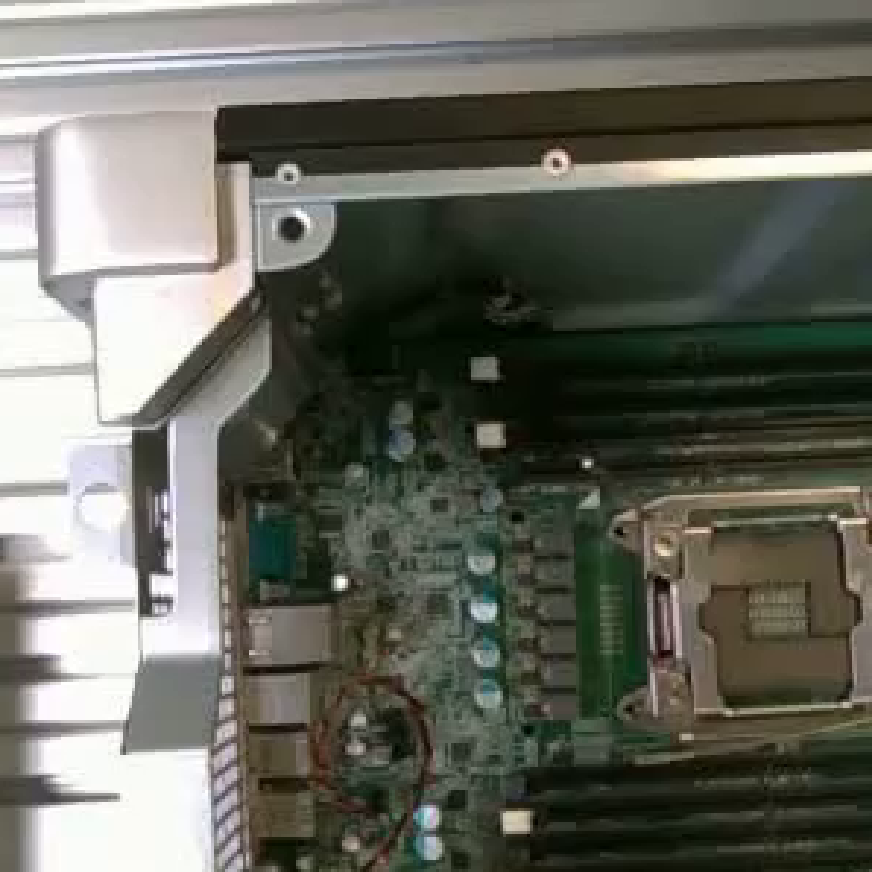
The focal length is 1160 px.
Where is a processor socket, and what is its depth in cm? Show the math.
Location: (776, 592)
Edge pixels: (769, 493), (780, 715)
Apparent size = sqrt((780 - 769)^2 + (715 - 493)^2) = 222 px
Physical size ≈ 6.9 cm
Distance from the camera = focal length * physical size / apparent size = 1160 * 6.9 / 222 = 36.1 cm
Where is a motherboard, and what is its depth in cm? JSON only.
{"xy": [724, 703], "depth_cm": 35.5}
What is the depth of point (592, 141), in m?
0.215
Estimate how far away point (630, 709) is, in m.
0.358
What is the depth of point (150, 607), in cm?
22.6
